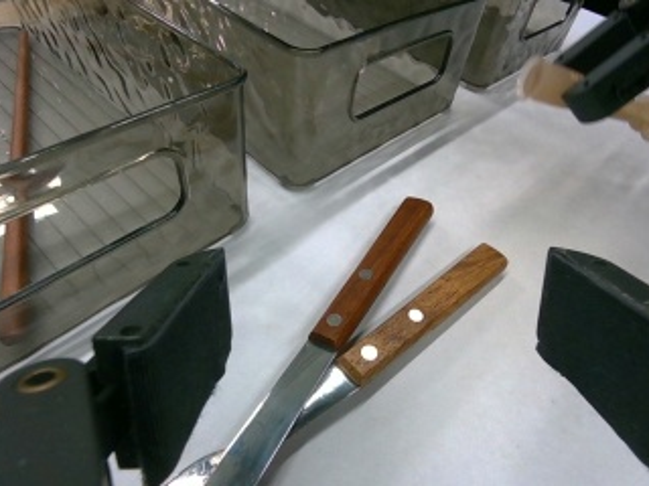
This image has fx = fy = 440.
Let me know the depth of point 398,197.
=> 23.7 cm.
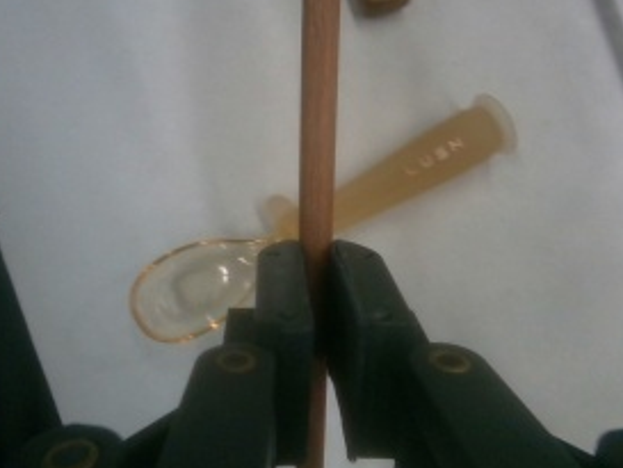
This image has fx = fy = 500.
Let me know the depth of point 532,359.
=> 17.3 cm.
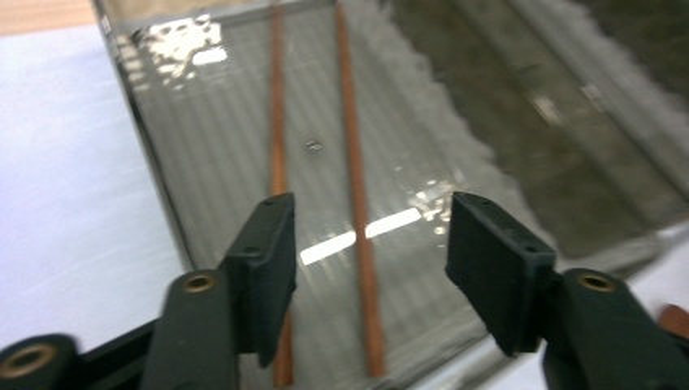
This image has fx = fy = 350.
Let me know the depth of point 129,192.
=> 18.5 cm.
